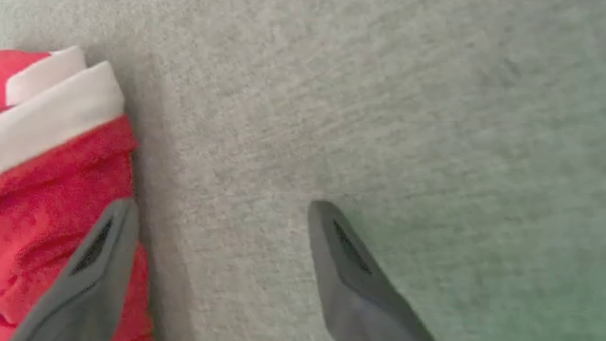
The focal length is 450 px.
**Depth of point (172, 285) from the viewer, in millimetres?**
Approximately 139 mm.

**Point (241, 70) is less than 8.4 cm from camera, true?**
No.

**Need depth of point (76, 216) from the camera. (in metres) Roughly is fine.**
Approximately 0.12 m.

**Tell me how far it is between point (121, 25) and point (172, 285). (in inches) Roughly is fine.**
Approximately 4 in.

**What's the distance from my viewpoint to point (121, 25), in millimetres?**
Approximately 144 mm.

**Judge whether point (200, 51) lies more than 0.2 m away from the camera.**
No.

